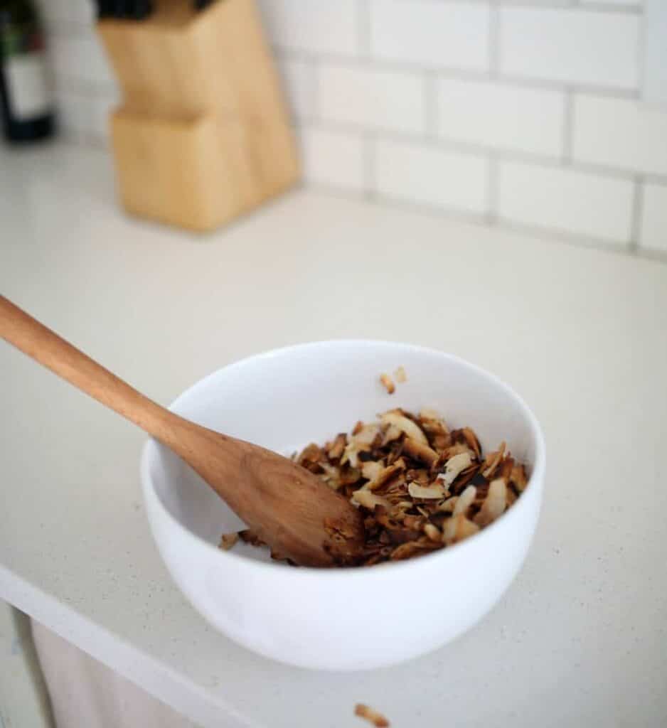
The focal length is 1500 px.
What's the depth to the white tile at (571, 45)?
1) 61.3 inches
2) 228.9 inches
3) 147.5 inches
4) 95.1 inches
1
